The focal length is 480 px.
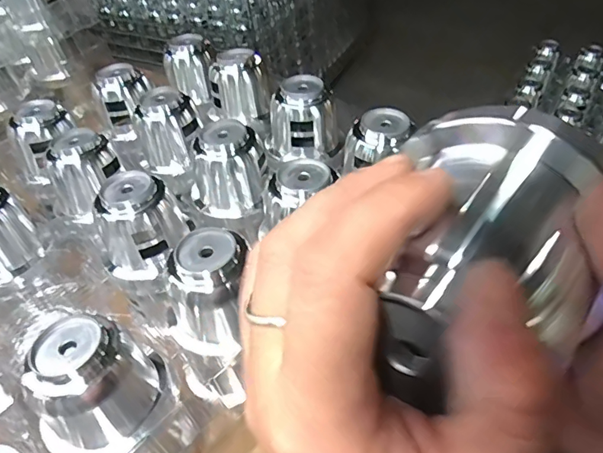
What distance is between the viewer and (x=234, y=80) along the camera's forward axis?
1.890 ft

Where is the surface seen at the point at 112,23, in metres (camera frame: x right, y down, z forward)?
(-0.795, -0.855, 2.014)

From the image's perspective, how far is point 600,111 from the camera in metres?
1.22

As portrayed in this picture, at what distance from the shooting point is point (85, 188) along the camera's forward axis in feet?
1.58

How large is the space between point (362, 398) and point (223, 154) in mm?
372

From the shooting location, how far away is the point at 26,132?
52.6 cm

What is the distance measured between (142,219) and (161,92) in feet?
0.60

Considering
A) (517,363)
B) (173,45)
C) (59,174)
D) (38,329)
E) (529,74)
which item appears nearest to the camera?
(517,363)

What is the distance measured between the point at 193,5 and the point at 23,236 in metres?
1.93

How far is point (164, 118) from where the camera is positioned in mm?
516

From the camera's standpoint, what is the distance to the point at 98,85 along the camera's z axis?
583 mm

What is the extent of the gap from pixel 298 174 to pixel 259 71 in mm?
241

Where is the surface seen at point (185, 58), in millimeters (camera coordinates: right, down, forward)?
(-154, -222, 633)

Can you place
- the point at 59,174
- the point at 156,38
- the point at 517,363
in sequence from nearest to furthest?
the point at 517,363 < the point at 59,174 < the point at 156,38

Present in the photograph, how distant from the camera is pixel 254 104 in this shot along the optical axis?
0.59 metres

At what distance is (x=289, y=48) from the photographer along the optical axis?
209.1 centimetres

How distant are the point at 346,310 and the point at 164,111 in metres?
0.47

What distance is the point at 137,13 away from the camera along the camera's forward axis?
2.08m

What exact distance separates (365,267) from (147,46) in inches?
80.92

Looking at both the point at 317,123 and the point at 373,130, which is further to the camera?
the point at 317,123

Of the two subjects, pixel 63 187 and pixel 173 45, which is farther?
pixel 173 45

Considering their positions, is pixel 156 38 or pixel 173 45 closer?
pixel 173 45

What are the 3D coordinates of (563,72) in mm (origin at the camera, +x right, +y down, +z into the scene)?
(782, -460, 1425)
